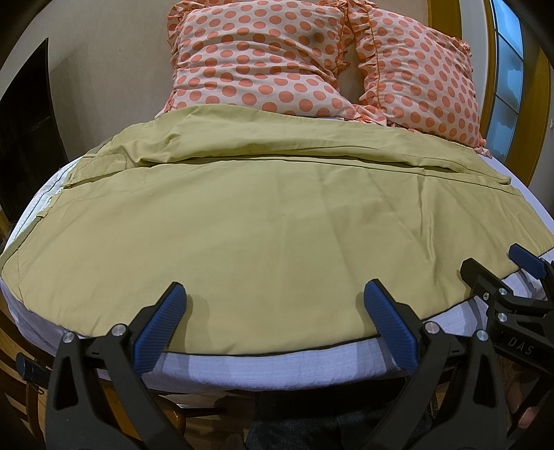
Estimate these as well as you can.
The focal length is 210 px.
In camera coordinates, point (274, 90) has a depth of 35.9 cm.
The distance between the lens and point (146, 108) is 50.8 cm.
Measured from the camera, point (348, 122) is 37.5 cm away.
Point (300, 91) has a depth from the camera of 36.5 cm.
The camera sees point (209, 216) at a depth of 15.9 cm.
